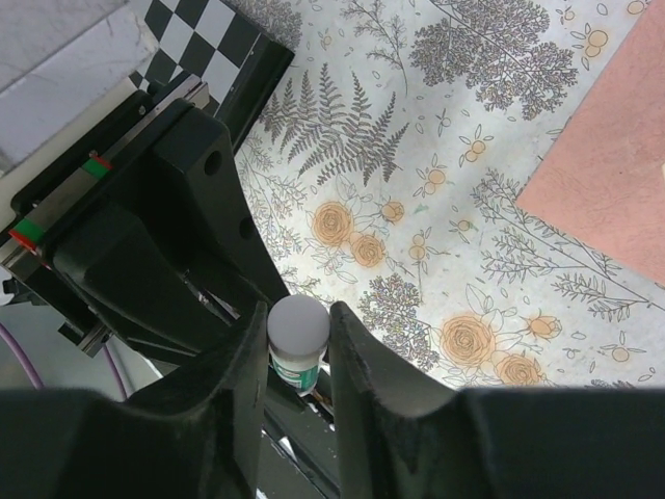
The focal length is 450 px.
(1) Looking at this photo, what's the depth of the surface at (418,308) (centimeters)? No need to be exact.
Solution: Around 37 cm.
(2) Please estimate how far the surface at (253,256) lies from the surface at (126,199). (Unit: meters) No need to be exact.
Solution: Around 0.05 m.
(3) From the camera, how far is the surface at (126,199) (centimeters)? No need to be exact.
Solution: Around 12 cm.
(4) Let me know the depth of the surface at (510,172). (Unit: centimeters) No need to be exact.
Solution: Around 33 cm.
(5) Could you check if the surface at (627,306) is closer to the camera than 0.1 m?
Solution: No.
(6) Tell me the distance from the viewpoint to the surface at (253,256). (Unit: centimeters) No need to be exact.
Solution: Around 16 cm.
